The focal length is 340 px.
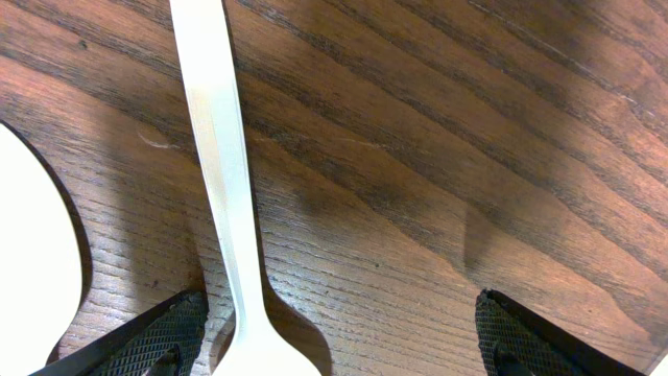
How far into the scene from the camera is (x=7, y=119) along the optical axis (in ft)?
0.248

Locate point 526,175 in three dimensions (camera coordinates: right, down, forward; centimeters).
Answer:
(5.7, -0.4, 10.2)

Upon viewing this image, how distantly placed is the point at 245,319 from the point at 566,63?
11.4 cm

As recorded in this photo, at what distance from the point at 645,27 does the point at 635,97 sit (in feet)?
0.062

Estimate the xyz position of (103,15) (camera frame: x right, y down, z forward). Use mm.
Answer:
(-50, -38, 73)

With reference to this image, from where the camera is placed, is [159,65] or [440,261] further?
[440,261]

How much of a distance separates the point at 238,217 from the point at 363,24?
0.057m

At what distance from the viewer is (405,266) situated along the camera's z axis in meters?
0.104

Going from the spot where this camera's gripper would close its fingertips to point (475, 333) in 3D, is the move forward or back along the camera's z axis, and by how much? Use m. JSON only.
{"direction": "forward", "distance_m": 0.022}

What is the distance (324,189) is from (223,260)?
0.034 metres

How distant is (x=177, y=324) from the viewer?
0.085 metres

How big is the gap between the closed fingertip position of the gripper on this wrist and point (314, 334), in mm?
18

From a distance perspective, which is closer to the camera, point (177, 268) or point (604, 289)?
point (177, 268)

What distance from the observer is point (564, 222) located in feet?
0.358

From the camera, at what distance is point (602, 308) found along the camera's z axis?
0.408 ft

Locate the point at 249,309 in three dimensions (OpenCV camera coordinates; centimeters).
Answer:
(-2.4, 3.4, 9.5)

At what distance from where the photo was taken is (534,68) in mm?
92

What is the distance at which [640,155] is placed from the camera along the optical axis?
4.18 inches

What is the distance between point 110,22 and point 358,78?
0.187 ft

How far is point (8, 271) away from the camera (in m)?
0.083

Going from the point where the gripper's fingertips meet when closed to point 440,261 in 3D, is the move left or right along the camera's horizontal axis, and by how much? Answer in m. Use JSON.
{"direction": "right", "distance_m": 0.034}

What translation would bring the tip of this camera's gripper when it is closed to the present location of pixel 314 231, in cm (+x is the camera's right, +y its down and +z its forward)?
(-0.5, -2.2, 0.1)

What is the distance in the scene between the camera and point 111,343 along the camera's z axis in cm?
6.4

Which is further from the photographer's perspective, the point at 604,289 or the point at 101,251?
the point at 604,289
